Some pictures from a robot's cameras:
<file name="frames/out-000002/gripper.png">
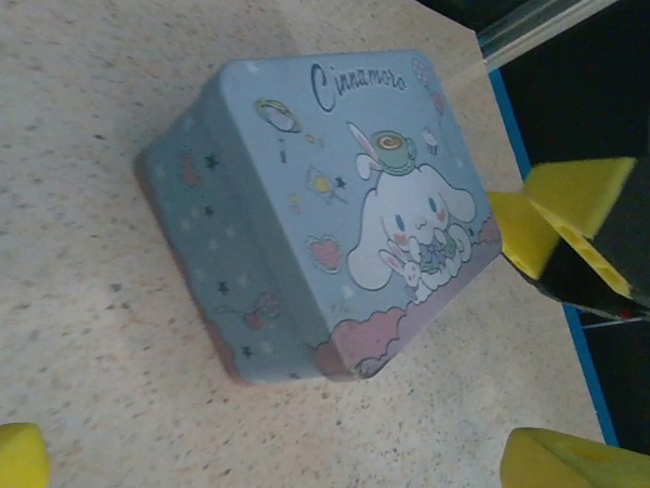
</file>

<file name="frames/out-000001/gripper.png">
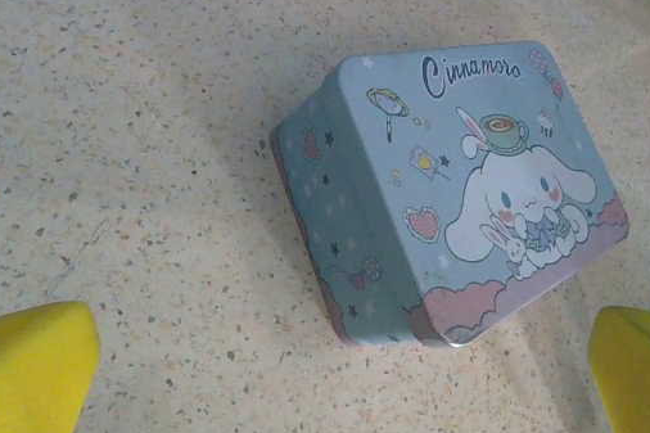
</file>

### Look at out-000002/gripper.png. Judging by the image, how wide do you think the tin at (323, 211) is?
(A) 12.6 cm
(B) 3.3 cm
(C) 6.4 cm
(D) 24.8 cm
A

